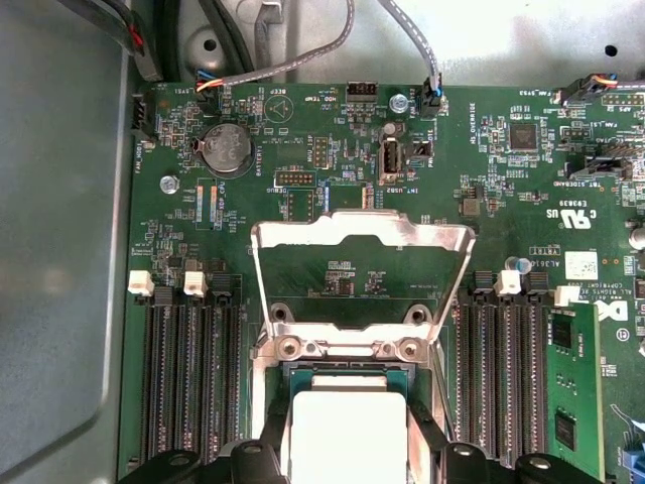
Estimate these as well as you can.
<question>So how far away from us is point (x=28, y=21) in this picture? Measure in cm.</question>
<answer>I'd estimate 11.2 centimetres.</answer>
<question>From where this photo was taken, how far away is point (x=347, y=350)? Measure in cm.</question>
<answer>That's 15.3 centimetres.</answer>
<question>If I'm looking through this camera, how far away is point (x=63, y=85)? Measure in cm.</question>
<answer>Estimated at 12.7 centimetres.</answer>
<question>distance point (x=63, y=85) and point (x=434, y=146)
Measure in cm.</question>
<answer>It's about 13.6 centimetres.</answer>
